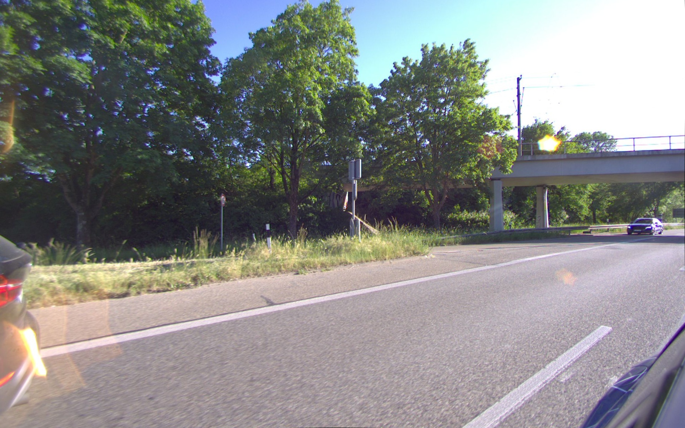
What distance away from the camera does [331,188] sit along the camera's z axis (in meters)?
29.1

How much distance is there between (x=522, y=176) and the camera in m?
30.9

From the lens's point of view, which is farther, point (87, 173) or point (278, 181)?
point (278, 181)

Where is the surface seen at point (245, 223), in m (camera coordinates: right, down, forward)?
(-6.16, 0.88, 23.67)

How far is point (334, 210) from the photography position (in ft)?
89.9

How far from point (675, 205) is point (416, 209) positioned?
63.9m

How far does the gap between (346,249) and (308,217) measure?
569 inches

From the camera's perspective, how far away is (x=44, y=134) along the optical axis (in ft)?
54.0

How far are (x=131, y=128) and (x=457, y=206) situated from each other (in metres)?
33.3

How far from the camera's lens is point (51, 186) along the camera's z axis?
20137 mm

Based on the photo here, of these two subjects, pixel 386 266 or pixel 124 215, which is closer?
pixel 386 266

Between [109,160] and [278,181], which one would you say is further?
[278,181]

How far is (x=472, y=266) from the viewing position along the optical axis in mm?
9720

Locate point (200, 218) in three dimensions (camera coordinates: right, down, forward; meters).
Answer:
(-9.21, 0.52, 23.72)

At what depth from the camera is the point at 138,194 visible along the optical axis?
24.0 metres

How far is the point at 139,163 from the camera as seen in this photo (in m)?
16.0

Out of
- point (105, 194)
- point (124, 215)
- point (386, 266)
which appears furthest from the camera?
point (124, 215)

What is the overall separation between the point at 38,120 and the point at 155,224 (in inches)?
387

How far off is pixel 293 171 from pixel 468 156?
12589 mm

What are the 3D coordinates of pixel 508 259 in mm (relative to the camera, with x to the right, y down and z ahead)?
(5326, 1497, 11020)

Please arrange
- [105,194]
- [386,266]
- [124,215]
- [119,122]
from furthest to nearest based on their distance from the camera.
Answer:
[124,215]
[105,194]
[119,122]
[386,266]

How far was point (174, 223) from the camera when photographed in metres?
24.0

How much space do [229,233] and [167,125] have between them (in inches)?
331
